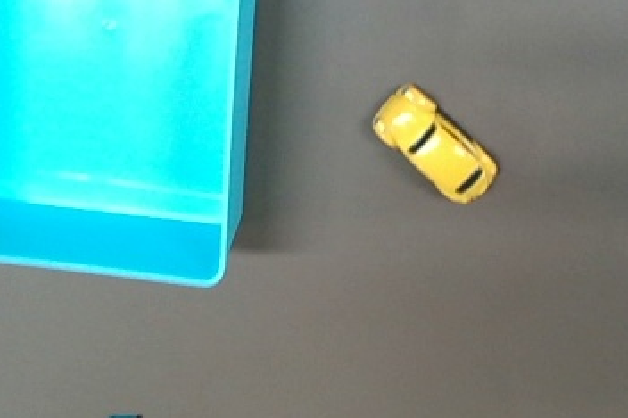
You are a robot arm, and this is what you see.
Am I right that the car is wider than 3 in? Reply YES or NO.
NO
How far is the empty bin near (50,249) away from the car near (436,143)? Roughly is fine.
Estimated: 12 in.
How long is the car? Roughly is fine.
Probably 4 in.
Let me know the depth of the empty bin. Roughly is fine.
It's about 20 in away.
